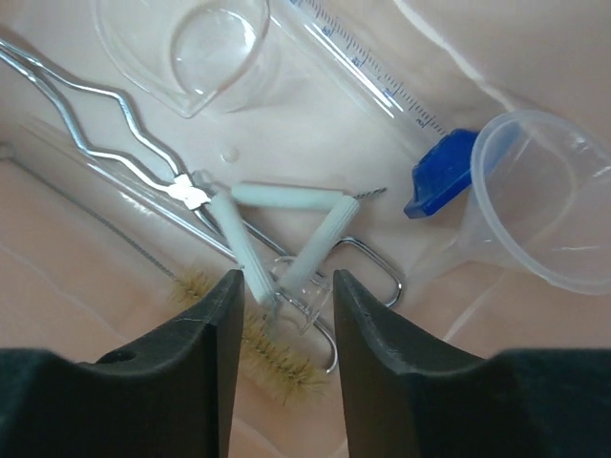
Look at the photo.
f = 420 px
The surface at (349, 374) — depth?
From where the picture was taken, the surface at (349, 374) is about 10.2 cm away.
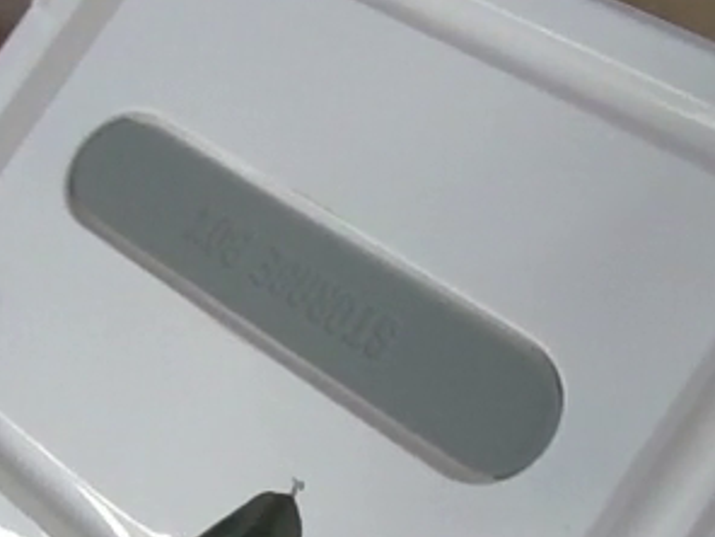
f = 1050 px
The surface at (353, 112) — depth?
From where the picture was taken, the surface at (353, 112) is about 29.6 cm away.
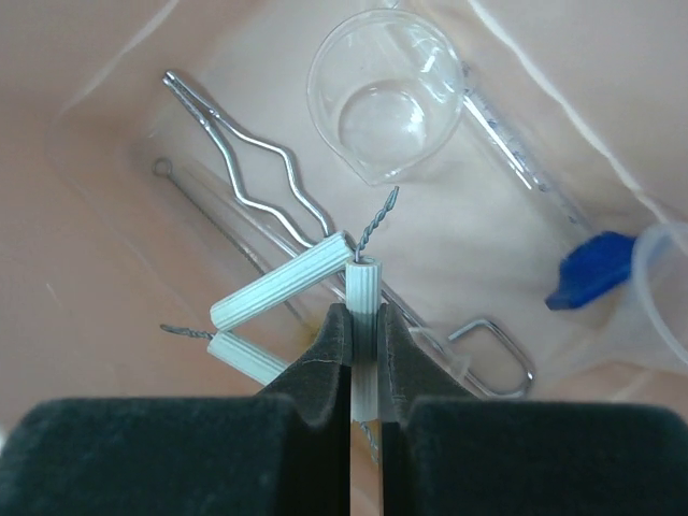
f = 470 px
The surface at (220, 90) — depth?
From where the picture was taken, the surface at (220, 90) is about 23.8 cm away.
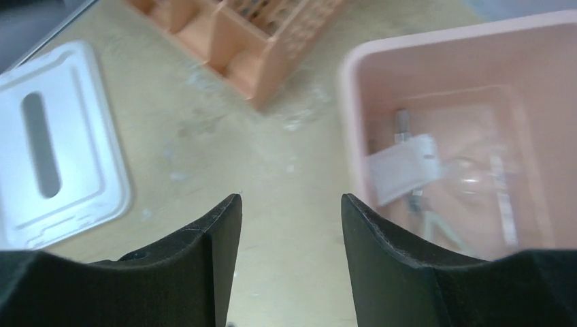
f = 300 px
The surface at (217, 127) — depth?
From where the picture was taken, the surface at (217, 127) is about 41.6 cm away.
